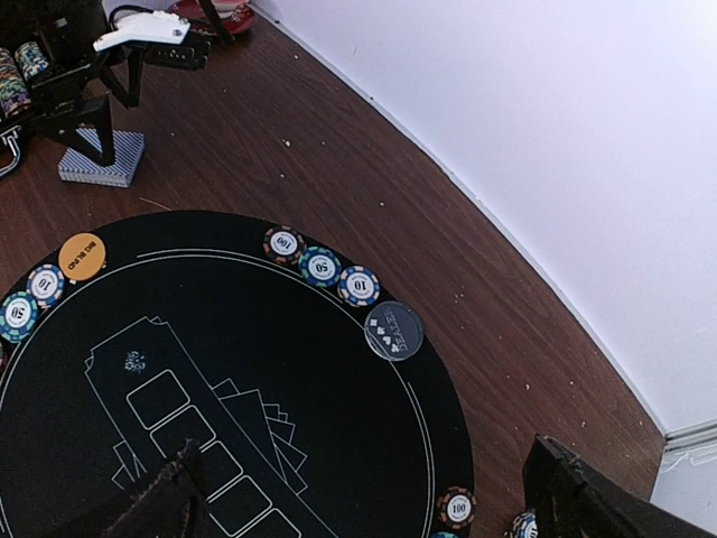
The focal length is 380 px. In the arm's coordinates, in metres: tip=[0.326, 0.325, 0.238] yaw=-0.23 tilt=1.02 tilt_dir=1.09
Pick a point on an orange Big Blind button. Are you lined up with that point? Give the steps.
Orange Big Blind button: pixel (83, 254)
Going straight down, the gripper lands at: (269, 474)
Offset right in the picture ≈ -0.196 m
Offset up in the picture ≈ 0.161 m
Picture right, in the arm's axes = (cos(yaw), sin(yaw)) = (cos(-0.23), sin(-0.23)) = (0.974, -0.228)
Picture up, in the arm's axes = (-sin(yaw), cos(yaw)) = (0.228, 0.974)
Move = offset right * picture right + offset up * picture up = -0.196 * (0.974, -0.228) + 0.161 * (0.228, 0.974) = (-0.154, 0.202) m
New position = tip + move = (0.326, 0.325) + (-0.154, 0.202) = (0.172, 0.527) m
Length of the move = sqrt((-0.154)^2 + 0.202^2) = 0.254 m
Lined up (within 0.02 m)? 0.254 >= 0.02, so no
